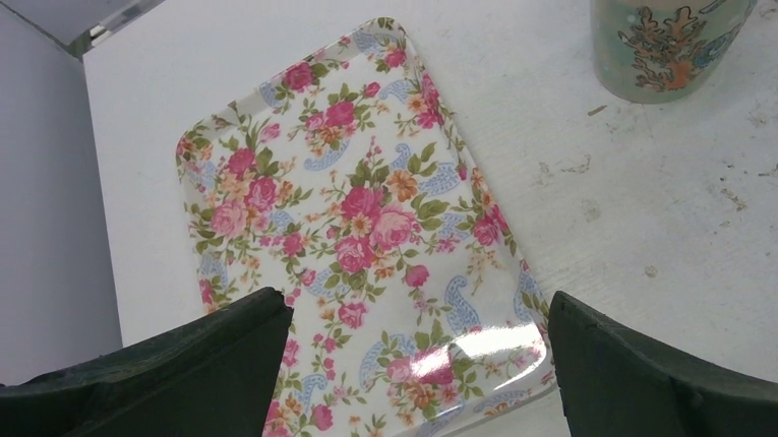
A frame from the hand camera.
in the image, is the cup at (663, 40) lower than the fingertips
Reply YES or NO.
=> NO
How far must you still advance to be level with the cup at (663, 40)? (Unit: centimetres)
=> approximately 13.7 cm
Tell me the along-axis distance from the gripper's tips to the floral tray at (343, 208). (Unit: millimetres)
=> approximately 140 mm
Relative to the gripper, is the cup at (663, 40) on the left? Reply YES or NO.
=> NO
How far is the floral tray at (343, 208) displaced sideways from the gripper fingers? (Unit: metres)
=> left 0.057 m
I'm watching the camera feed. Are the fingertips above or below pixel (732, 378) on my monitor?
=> above
